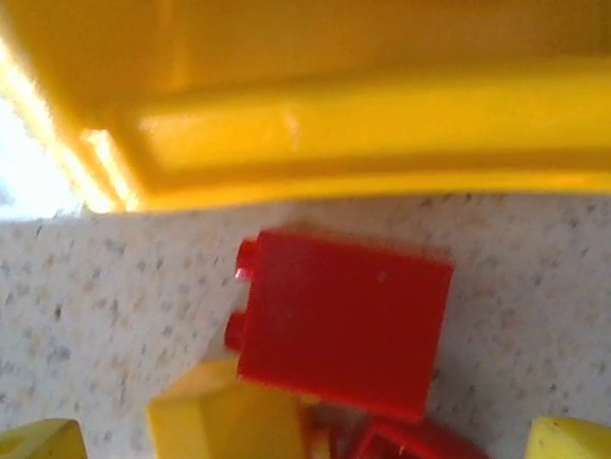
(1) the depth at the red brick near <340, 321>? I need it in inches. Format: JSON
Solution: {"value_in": 4.3}
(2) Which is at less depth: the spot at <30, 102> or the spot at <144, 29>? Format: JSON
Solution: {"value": "spot at <30, 102>"}
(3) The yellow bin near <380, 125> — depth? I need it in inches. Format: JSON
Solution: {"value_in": 3.9}
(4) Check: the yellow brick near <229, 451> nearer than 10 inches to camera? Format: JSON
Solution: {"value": true}
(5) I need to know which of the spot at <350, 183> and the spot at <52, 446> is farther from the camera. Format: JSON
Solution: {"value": "spot at <350, 183>"}
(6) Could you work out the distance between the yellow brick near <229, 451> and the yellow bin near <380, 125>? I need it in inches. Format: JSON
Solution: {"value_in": 2.9}
